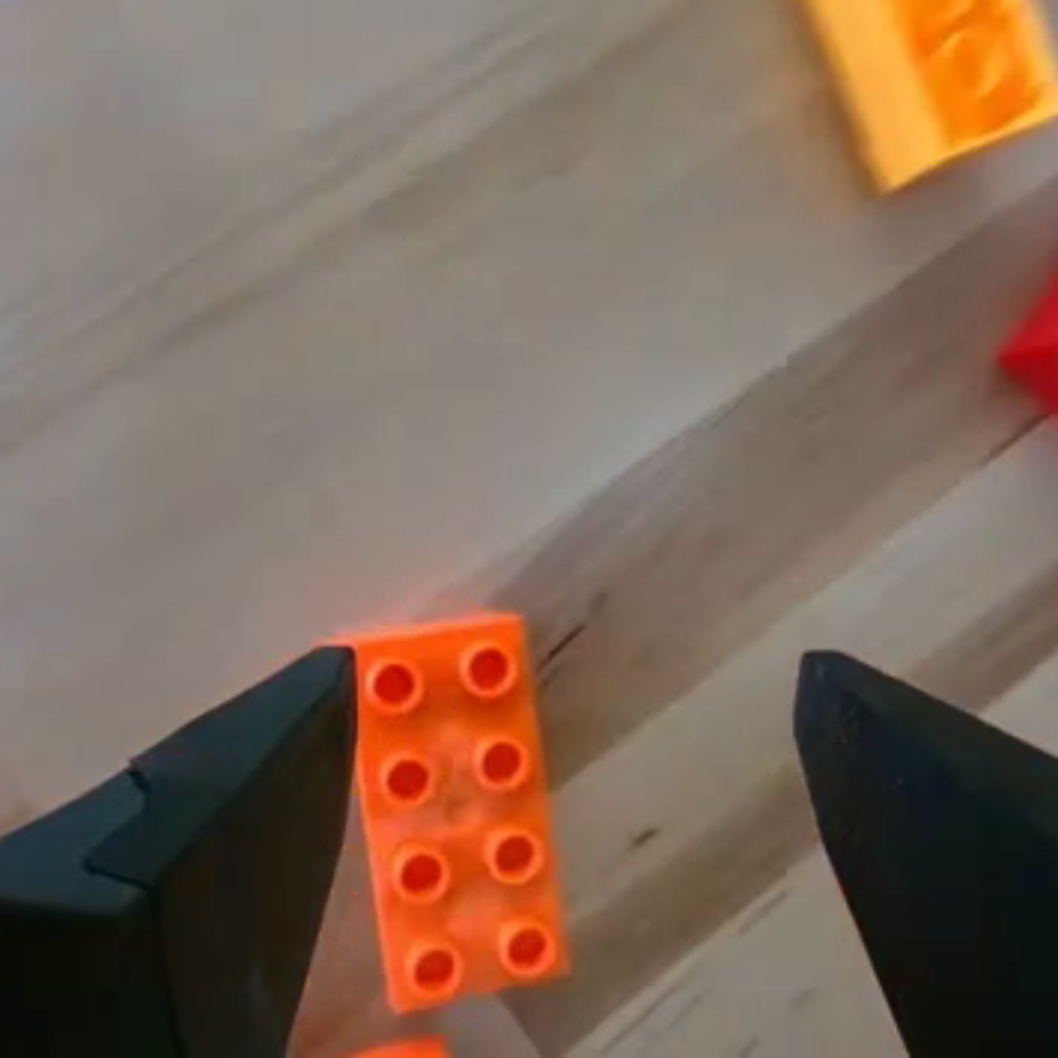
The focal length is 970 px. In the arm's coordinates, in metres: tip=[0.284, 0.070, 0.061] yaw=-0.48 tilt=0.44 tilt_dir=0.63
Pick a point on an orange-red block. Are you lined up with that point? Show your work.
Orange-red block: pixel (451, 773)
Spot straight below the gripper: (507, 661)
Error right in the image ≈ -0.008 m
Error up in the image ≈ -0.019 m
Image right, in the arm's axes = (cos(yaw), sin(yaw)) = (cos(-0.48), sin(-0.48)) = (0.887, -0.462)
Image up, in the arm's axes = (-sin(yaw), cos(yaw)) = (0.462, 0.887)
Move = error right · image right + error up · image up = -0.008 · (0.887, -0.462) + (-0.019) · (0.462, 0.887) = (-0.016, -0.013) m
New position = tip + move = (0.284, 0.070) + (-0.016, -0.013) = (0.268, 0.057) m
Length of the move = √((-0.016)² + (-0.013)²) = 0.021 m
Lined up (within 0.02 m)? 0.021 ≥ 0.02, so no
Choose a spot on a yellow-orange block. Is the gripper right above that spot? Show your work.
Yellow-orange block: pixel (940, 49)
Spot straight below the gripper: (507, 661)
Error right in the image ≈ 0.088 m
Error up in the image ≈ 0.115 m
Image right, in the arm's axes = (cos(yaw), sin(yaw)) = (cos(-0.48), sin(-0.48)) = (0.887, -0.462)
Image up, in the arm's axes = (-sin(yaw), cos(yaw)) = (0.462, 0.887)
Move = error right · image right + error up · image up = 0.088 · (0.887, -0.462) + 0.115 · (0.462, 0.887) = (0.131, 0.061) m
New position = tip + move = (0.284, 0.070) + (0.131, 0.061) = (0.415, 0.131) m
Length of the move = √(0.131² + 0.061²) = 0.145 m
Lined up (within 0.02 m)? 0.145 ≥ 0.02, so no
